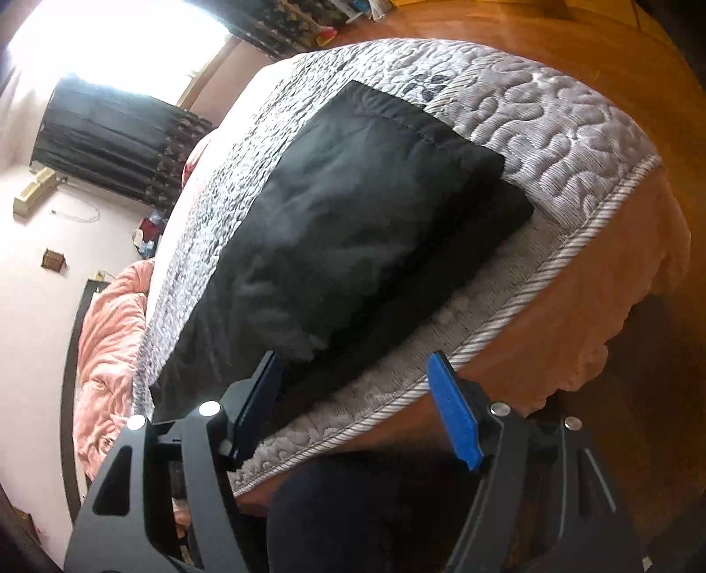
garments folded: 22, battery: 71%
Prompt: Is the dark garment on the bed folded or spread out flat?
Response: Folded over

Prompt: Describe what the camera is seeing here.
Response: A dark piece of clothing, probably pants, lies on a grey quilted cover on a bed, with the gripper's two fingers in front and curtains by a bright window behind.

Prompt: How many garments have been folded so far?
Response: 22 garments have been folded so far.

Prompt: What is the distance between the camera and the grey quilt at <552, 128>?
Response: 0.118 metres

